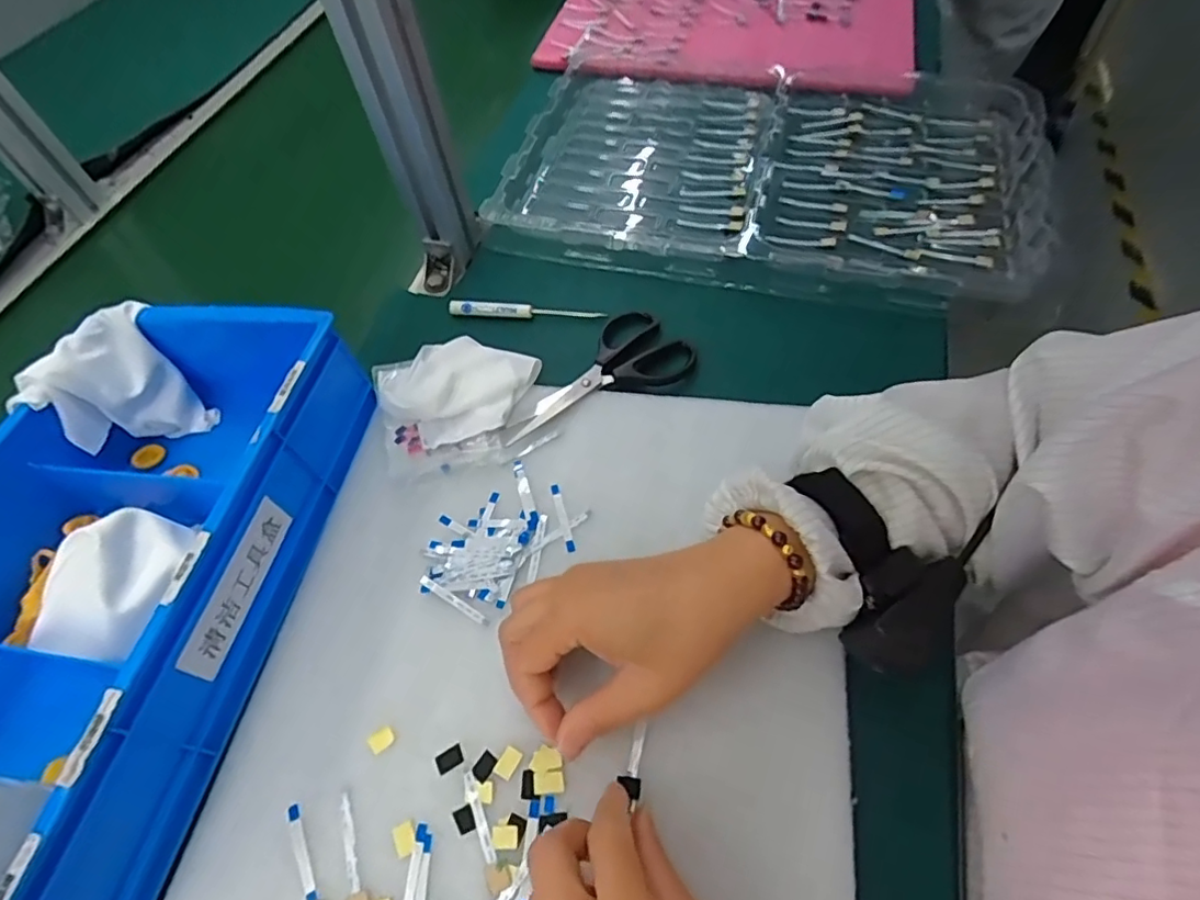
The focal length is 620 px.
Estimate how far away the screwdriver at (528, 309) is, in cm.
51.7
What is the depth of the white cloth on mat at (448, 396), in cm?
45.8
